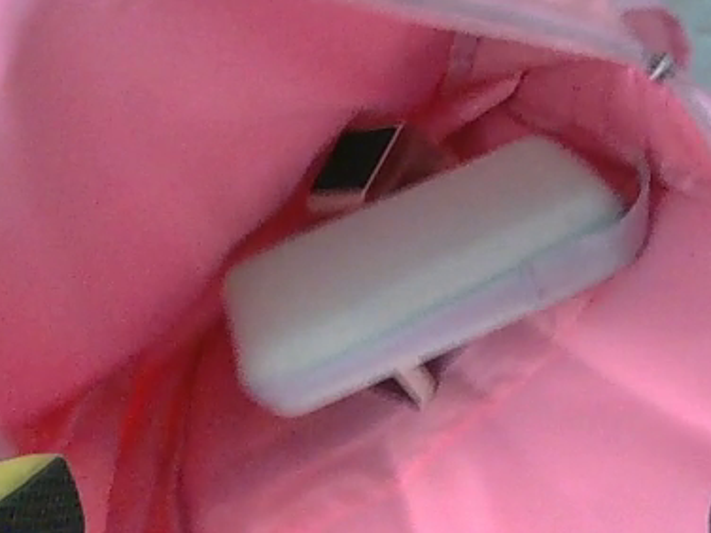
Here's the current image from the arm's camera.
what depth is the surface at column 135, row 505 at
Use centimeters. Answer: 34.8 centimeters
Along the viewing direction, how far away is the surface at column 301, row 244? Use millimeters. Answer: 328 millimeters
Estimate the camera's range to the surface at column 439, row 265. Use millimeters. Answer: 303 millimeters
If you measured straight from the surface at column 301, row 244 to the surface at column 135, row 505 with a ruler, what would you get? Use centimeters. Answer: 14.1 centimeters
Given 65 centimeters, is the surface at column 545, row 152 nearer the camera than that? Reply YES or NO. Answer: YES
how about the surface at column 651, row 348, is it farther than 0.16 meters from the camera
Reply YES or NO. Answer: YES
